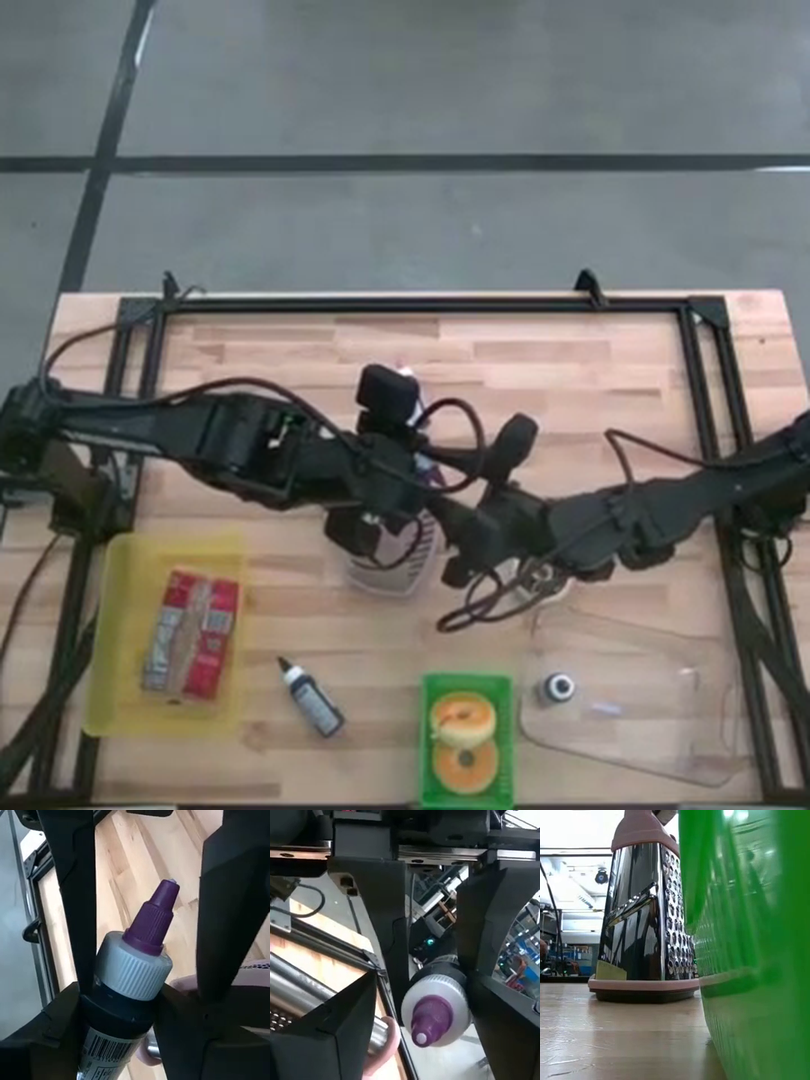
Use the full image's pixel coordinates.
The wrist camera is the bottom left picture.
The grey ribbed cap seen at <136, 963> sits 78 millimetres from the camera.
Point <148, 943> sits 83 millimetres from the camera.
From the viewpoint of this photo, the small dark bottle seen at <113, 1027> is 79 millimetres away.
